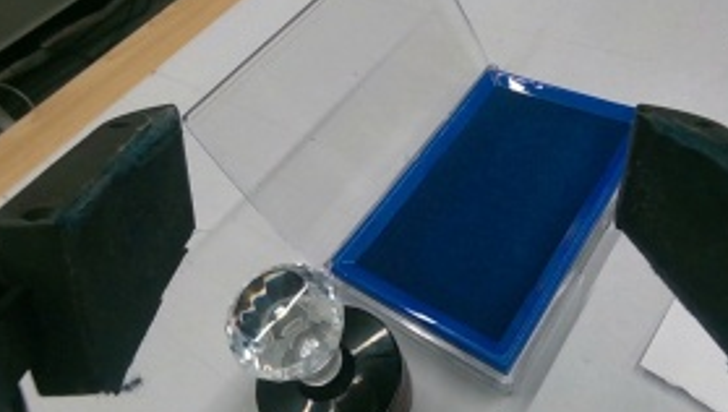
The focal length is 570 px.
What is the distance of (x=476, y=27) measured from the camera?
0.330 meters

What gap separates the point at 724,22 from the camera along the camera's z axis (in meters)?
0.282

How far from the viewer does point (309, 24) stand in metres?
0.220

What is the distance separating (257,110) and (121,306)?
142 mm

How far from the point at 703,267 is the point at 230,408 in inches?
7.38

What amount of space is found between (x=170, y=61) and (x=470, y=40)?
22.0 cm

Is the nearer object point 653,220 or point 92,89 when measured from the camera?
point 653,220

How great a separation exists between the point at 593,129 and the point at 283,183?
0.136 meters

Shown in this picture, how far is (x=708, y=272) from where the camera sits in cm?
8.3

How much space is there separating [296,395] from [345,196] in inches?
3.59

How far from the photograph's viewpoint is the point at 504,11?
33.3cm

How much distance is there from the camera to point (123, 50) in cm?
45.3

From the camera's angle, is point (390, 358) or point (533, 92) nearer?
point (390, 358)

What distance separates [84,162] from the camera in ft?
0.267

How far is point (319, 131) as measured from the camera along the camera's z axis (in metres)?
0.236

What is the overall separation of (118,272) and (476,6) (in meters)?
0.313

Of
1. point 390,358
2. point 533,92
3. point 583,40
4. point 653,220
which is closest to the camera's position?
point 653,220

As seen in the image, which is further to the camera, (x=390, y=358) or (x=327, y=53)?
(x=327, y=53)

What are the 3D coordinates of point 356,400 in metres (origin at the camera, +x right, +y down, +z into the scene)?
(-0.002, 0.063, 0.189)

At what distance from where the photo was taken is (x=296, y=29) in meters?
0.216

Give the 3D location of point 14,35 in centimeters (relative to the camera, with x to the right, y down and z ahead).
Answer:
(-92.0, -45.1, 147.9)

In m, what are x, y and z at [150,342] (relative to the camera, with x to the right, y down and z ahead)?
(-0.094, 0.060, 0.253)

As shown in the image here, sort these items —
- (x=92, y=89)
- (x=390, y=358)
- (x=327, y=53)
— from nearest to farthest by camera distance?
(x=390, y=358) → (x=327, y=53) → (x=92, y=89)
